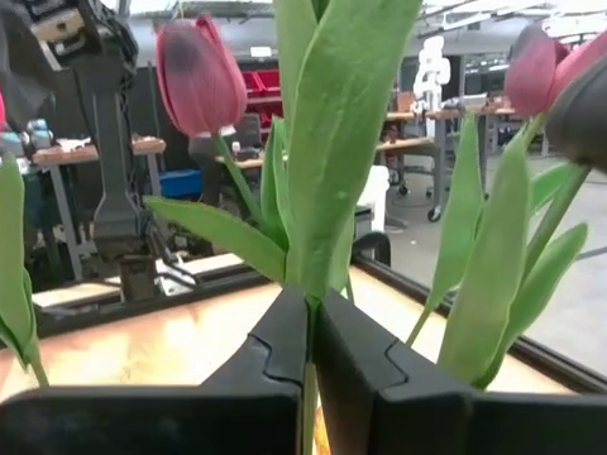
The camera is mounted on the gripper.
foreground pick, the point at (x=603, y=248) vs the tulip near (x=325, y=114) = The tulip near (x=325, y=114).
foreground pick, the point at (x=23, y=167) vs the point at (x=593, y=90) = The point at (x=593, y=90).
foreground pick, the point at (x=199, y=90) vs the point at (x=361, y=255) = The point at (x=199, y=90).
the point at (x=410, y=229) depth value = 3.6 m.
